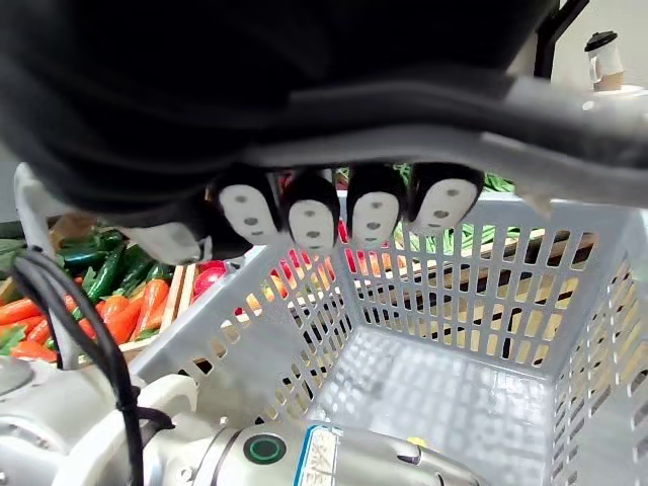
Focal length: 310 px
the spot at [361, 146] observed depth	6 cm
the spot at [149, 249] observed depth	9 cm
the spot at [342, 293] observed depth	39 cm
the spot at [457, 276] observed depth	30 cm
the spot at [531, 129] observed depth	5 cm
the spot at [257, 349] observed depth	28 cm
